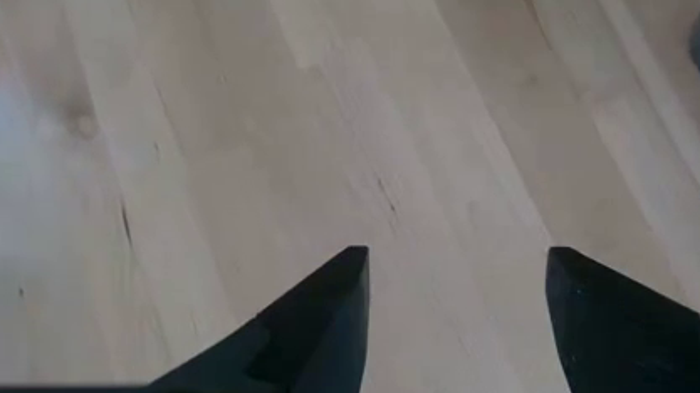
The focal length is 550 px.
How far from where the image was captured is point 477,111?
308 millimetres

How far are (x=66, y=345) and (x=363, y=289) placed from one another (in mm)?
343

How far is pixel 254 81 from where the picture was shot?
351 millimetres

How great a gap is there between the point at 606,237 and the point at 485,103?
0.100 m

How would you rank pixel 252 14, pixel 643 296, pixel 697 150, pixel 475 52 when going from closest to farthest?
1. pixel 643 296
2. pixel 697 150
3. pixel 475 52
4. pixel 252 14

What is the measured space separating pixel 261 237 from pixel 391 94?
0.118m

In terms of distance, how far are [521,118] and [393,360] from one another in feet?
0.507

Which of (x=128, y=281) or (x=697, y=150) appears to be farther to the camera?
(x=128, y=281)

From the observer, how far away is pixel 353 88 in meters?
0.331

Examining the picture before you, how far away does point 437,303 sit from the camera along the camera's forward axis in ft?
0.996

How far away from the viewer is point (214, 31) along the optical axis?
0.363 metres

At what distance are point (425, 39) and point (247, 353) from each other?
28.6cm

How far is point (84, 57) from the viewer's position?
1.283 feet

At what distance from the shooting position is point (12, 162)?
39.9 centimetres

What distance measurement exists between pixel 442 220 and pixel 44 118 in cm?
28.9

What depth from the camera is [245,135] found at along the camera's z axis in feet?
1.145

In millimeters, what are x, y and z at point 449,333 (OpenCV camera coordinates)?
(56, 76, 300)

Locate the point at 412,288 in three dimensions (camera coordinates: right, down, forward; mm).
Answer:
(36, 52, 308)

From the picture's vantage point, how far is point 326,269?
0.295 feet

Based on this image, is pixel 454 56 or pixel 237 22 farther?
pixel 237 22

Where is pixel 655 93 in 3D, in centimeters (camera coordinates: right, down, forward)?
(16.8, -5.7, 28.0)

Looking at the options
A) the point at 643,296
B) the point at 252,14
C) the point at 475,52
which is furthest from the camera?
the point at 252,14

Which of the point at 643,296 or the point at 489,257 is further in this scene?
the point at 489,257
